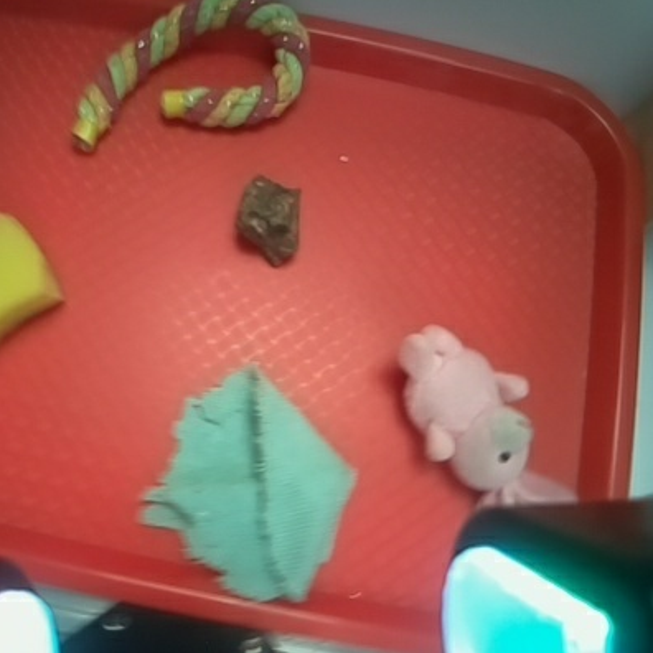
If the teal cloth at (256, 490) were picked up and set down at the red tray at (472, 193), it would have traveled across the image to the right.
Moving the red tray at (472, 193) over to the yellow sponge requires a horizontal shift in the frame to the left.
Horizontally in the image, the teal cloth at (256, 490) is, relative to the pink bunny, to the left.
